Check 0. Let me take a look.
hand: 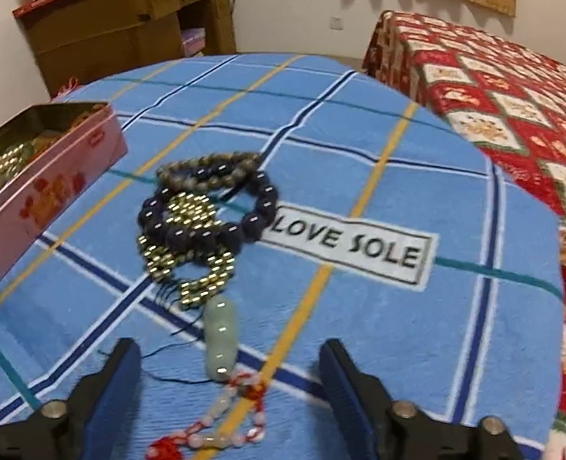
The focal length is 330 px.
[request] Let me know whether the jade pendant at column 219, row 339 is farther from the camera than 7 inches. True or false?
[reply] False
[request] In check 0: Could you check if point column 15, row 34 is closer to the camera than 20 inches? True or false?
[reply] False
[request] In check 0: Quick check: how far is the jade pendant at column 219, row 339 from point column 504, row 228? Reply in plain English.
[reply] That's roughly 6.2 inches.
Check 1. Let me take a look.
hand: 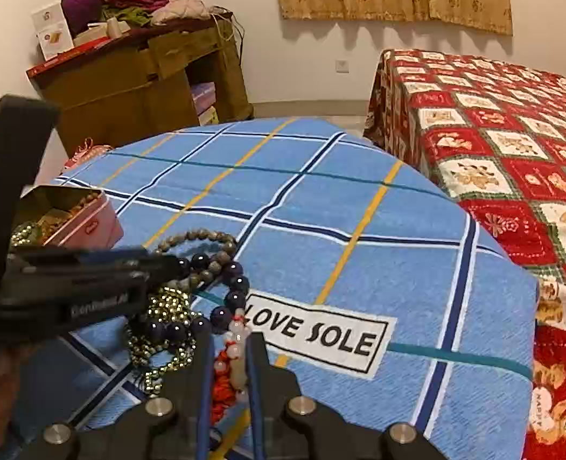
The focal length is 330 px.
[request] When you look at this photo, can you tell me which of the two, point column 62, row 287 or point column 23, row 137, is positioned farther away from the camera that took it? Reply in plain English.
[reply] Point column 62, row 287 is more distant.
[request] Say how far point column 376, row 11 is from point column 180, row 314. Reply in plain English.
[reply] It comes to 81.6 inches.
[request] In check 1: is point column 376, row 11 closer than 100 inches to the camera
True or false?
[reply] True
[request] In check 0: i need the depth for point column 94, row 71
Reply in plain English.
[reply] Maybe 41.8 inches.
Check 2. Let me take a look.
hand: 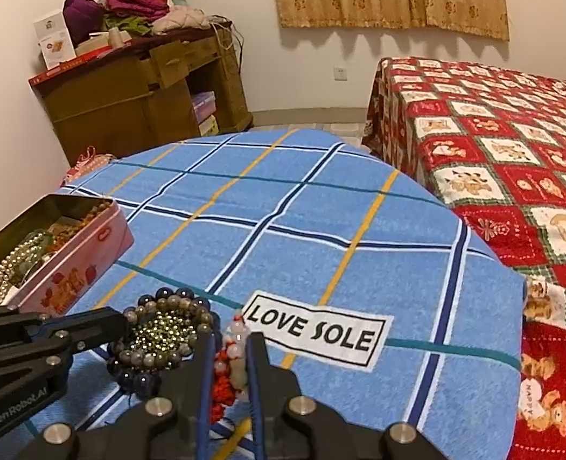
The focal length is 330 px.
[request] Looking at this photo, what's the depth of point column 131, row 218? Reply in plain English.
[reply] Somewhere near 13.0 inches.
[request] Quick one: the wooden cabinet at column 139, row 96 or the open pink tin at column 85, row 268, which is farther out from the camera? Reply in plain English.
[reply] I think the wooden cabinet.
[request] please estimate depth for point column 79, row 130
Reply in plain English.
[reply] I'd estimate 47.7 inches.
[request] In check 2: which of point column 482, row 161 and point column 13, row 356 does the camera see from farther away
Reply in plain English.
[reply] Point column 482, row 161, by depth.
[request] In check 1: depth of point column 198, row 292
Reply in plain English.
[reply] Looks like 8.4 inches.
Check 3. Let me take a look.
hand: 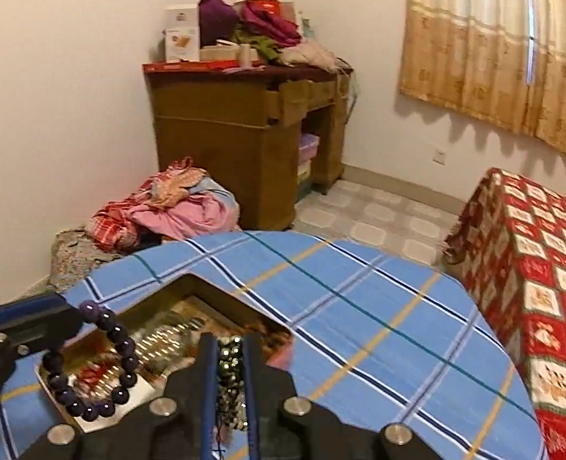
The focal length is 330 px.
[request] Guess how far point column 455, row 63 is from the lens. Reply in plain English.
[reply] Maybe 62.6 inches.
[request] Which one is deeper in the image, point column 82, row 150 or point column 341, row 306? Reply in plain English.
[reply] Farther: point column 82, row 150
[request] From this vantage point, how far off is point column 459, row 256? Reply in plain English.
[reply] It's about 55.8 inches away.
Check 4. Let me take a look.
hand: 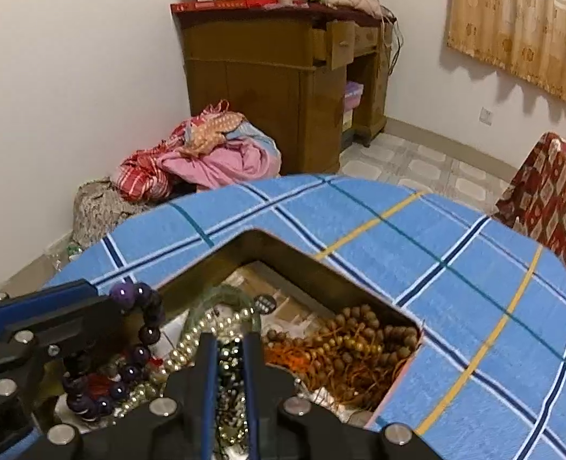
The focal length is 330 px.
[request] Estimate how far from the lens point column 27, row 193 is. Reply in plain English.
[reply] Somewhere near 32.9 inches.
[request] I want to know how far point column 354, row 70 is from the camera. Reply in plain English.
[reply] Point column 354, row 70 sits about 62.5 inches away.
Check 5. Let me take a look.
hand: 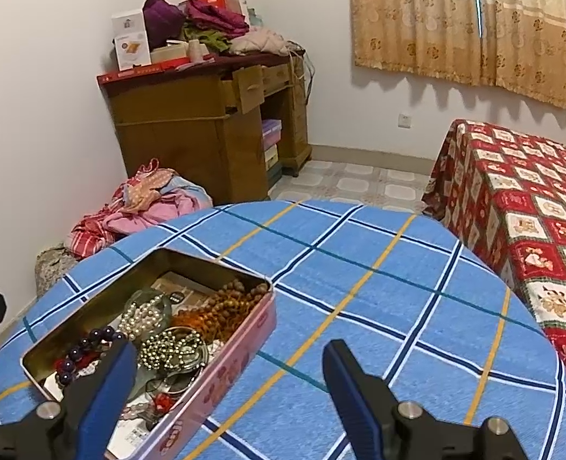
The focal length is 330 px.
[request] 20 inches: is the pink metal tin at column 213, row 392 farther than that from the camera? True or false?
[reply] False
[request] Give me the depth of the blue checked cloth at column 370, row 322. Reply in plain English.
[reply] Depth: 11.6 inches.
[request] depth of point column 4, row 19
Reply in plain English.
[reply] Depth: 25.9 inches.
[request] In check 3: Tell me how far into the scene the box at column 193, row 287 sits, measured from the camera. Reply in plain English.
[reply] About 14.1 inches.
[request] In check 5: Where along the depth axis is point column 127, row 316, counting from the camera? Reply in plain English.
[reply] 10.8 inches or so.
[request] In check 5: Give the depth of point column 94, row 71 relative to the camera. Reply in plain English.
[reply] I'd estimate 44.3 inches.
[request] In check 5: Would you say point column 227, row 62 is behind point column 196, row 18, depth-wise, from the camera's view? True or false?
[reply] False
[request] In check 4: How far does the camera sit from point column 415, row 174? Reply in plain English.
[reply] Close to 66.5 inches.
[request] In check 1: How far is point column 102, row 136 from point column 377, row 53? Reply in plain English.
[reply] Around 66.4 inches.
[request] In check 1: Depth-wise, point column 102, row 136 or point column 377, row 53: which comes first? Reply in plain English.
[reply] Point column 102, row 136 is closer to the camera.
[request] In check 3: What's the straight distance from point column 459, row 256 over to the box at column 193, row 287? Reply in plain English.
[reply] Looks like 56.1 inches.
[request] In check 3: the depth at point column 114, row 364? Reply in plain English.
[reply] The depth is 10.1 inches.
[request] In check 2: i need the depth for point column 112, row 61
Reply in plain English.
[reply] Close to 39.7 inches.
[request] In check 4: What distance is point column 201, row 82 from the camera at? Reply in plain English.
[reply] Estimated at 48.6 inches.
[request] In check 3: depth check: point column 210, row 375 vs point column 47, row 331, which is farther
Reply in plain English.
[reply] The more distant is point column 47, row 331.
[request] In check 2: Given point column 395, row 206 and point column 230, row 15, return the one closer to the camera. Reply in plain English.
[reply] Point column 395, row 206, by the look of it.
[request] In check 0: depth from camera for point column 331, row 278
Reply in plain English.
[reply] That's 6.2 inches.
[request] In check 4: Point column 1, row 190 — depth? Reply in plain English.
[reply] 29.5 inches from the camera.
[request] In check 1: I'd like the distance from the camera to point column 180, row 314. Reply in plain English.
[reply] It's 7.4 inches away.
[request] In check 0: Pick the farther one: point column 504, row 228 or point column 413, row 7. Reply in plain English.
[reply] Point column 413, row 7 is further.
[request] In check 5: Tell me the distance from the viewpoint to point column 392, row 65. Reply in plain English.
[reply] 70.1 inches from the camera.
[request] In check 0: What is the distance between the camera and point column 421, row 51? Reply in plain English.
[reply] I'd estimate 20.9 inches.
